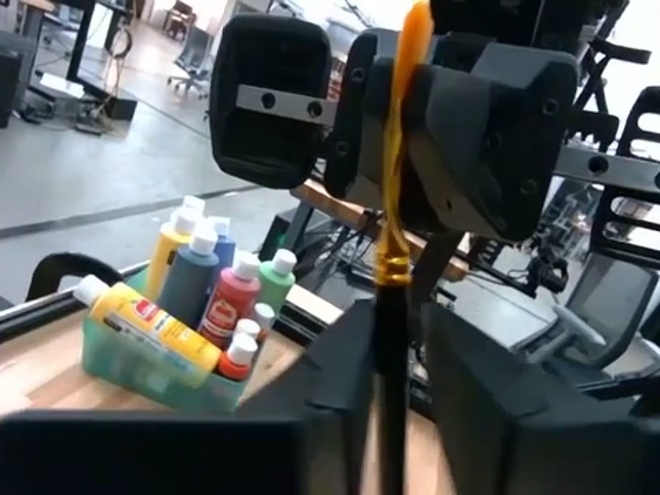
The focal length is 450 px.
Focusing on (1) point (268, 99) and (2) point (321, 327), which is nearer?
(1) point (268, 99)

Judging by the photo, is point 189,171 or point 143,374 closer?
point 143,374

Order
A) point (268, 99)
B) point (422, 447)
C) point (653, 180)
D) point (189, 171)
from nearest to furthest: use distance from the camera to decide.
point (653, 180) → point (268, 99) → point (422, 447) → point (189, 171)

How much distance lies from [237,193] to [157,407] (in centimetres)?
361.0

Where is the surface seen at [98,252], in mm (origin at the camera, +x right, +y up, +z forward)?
(-1172, -25, 2325)

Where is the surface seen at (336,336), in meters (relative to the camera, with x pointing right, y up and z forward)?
(0.001, -0.017, 0.085)

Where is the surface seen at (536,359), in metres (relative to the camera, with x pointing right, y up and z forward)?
(0.984, -0.533, 2.050)

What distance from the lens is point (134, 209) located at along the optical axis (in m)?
2.921

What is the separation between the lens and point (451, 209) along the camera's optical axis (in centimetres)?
12.8

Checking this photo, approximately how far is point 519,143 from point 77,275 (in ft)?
1.987

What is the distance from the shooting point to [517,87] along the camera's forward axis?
130mm

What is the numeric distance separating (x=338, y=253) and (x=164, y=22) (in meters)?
3.992

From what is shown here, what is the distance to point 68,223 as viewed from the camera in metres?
2.440

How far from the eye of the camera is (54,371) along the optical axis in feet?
1.563

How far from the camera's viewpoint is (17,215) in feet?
7.590

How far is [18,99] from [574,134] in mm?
4091

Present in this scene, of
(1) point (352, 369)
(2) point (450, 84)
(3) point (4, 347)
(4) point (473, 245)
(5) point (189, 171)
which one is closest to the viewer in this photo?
(1) point (352, 369)

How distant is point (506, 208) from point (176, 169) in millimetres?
4161

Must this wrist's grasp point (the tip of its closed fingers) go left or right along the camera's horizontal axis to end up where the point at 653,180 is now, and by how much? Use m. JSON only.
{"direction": "right", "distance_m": 0.090}

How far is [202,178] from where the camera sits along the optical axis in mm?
4037

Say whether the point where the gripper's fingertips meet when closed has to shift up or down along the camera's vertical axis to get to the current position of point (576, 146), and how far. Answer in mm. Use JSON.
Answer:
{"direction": "up", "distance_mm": 55}

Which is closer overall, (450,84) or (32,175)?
(450,84)

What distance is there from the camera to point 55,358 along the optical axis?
0.493m

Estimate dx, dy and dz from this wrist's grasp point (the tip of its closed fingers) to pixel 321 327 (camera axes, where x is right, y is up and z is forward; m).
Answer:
(-0.031, -0.117, 0.654)

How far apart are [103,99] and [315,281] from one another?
9.405 ft

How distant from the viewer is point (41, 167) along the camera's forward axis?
2.923 metres

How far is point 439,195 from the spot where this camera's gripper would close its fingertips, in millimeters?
39
